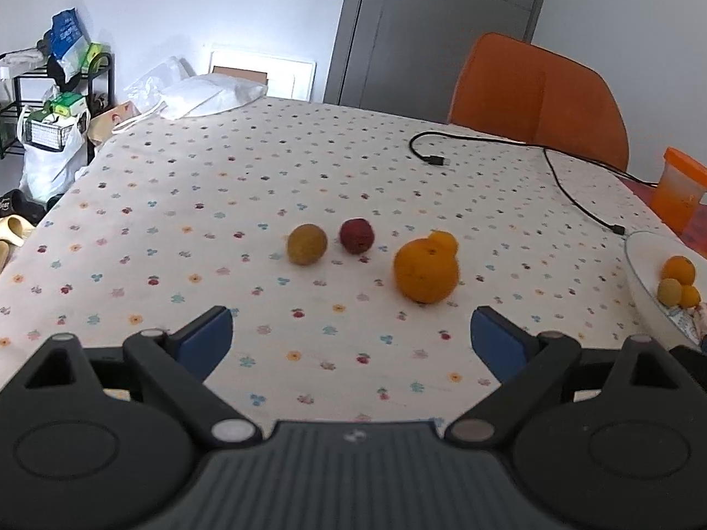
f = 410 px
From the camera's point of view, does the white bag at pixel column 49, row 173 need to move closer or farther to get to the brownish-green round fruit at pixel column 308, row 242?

closer

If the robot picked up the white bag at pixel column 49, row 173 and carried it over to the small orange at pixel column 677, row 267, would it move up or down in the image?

down

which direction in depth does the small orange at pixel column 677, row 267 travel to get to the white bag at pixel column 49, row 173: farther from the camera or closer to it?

farther

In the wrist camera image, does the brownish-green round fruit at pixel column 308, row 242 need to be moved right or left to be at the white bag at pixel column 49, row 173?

left

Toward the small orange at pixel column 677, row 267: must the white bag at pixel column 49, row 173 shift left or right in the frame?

right

